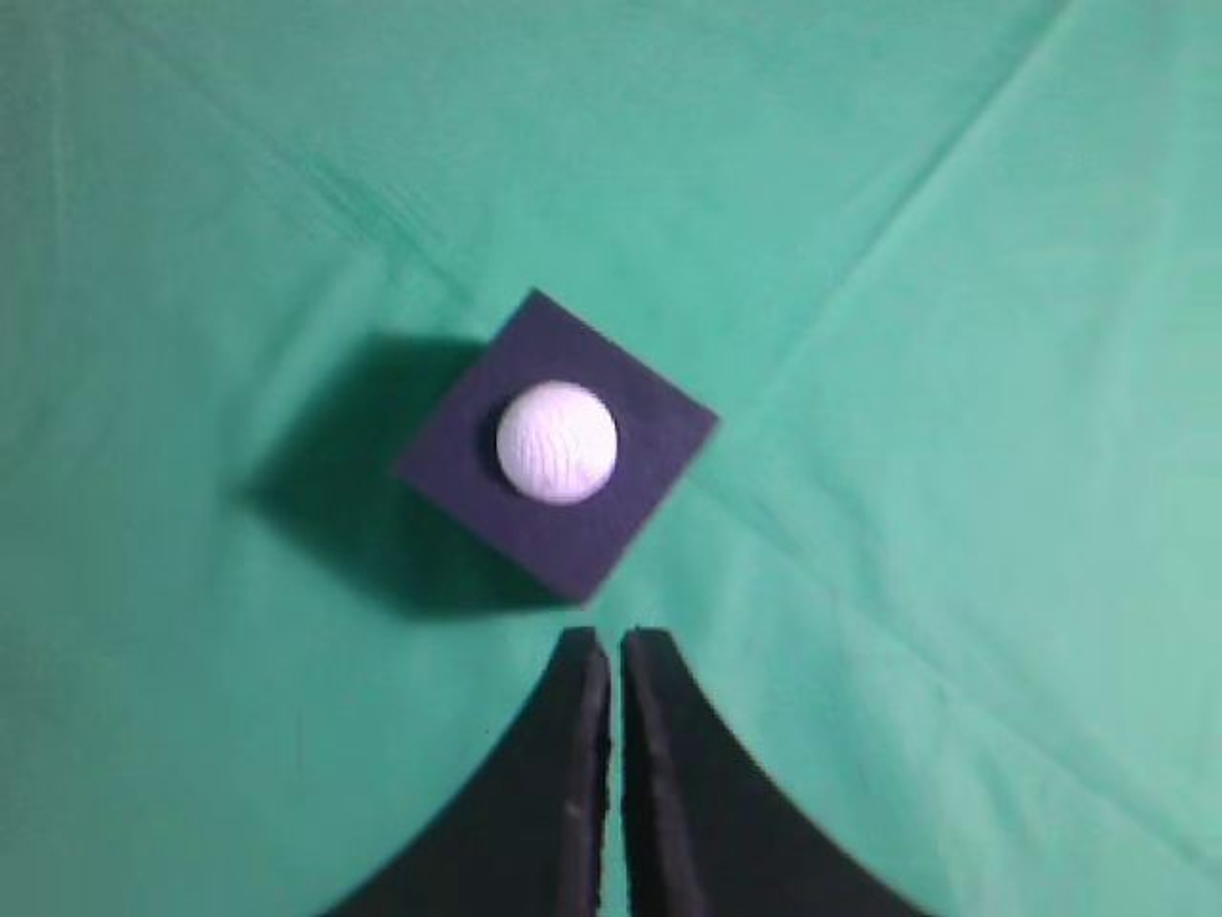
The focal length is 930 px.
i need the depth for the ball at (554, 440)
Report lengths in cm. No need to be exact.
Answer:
31
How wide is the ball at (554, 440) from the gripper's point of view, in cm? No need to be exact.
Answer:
4
